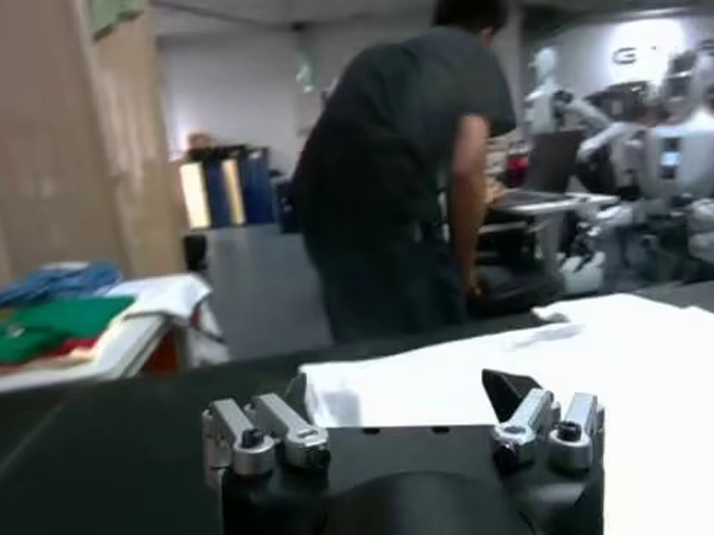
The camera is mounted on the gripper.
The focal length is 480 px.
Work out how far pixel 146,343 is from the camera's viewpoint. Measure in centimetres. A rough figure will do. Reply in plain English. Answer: The camera is separated from pixel 146,343 by 64 cm.
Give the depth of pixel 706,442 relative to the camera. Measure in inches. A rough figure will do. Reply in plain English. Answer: The estimated depth of pixel 706,442 from the camera is 13 in.
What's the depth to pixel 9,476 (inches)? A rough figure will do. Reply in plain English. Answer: The distance between the lens and pixel 9,476 is 16 in.
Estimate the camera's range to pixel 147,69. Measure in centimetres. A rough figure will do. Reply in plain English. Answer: Along the camera's viewing axis, pixel 147,69 is 209 cm out.
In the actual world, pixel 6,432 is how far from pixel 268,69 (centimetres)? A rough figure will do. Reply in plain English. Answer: As the crow flies, pixel 6,432 to pixel 268,69 is 438 cm.
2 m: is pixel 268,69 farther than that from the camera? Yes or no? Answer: yes
